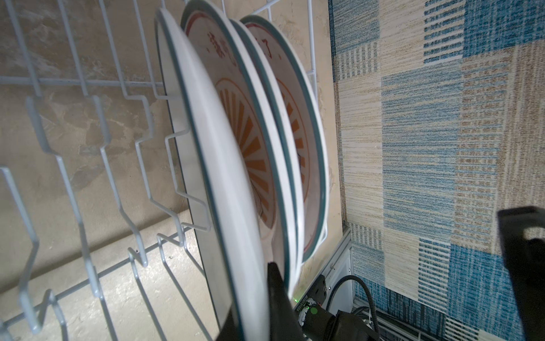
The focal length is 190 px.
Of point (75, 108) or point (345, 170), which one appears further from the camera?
point (345, 170)

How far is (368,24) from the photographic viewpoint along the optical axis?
0.47 meters

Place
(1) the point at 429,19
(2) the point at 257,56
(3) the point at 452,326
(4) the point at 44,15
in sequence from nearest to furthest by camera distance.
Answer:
(2) the point at 257,56 < (4) the point at 44,15 < (1) the point at 429,19 < (3) the point at 452,326

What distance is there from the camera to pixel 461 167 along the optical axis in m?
0.42

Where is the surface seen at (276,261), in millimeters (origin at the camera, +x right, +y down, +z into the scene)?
(7, 41, 88)

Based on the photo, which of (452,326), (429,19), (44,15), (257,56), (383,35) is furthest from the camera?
(452,326)

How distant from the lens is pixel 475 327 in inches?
19.16

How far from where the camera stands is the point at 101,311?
18.3 centimetres

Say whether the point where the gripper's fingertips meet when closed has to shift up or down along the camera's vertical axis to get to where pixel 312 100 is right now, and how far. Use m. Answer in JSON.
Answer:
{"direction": "up", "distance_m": 0.082}

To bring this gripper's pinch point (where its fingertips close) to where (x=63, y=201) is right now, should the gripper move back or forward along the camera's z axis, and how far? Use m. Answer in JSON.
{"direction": "forward", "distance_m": 0.066}

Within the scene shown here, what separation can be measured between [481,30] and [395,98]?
163mm

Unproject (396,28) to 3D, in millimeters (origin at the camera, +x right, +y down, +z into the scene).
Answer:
(314, -295, 441)

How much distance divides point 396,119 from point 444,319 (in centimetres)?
53.9

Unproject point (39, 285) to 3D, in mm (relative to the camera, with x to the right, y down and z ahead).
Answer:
(-179, 92, 153)

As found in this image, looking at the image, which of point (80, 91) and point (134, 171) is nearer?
point (80, 91)

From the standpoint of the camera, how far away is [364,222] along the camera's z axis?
614mm

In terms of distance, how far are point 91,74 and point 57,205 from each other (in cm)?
10.8

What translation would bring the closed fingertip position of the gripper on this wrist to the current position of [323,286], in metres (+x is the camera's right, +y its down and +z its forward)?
(0.166, 0.254, 0.416)

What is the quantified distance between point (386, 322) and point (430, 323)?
12.4 centimetres

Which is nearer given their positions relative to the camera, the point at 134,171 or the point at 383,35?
the point at 134,171

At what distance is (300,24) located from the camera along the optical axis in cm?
39.1

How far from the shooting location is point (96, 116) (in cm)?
17.3

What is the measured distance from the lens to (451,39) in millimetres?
387

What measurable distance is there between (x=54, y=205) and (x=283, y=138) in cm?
20.1

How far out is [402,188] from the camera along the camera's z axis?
51.4cm

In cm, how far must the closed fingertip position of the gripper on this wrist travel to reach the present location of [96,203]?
17.3

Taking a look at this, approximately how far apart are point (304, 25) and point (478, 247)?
609 millimetres
